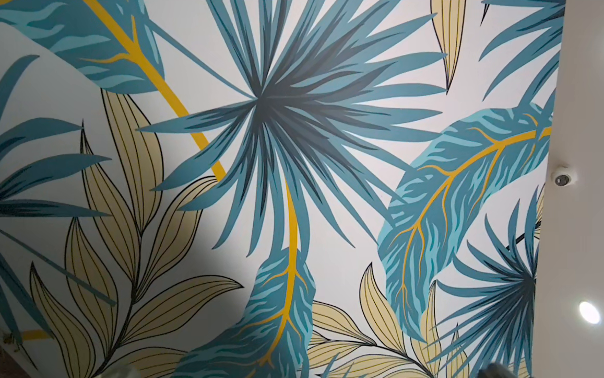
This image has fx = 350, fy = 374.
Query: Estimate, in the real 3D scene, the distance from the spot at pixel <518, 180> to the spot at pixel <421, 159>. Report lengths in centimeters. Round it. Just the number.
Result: 22
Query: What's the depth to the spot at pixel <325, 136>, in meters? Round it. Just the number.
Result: 0.53
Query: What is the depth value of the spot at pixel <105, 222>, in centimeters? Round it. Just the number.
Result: 51
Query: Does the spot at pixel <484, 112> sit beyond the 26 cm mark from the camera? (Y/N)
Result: Y
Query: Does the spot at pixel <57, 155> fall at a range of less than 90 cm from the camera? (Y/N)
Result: Y
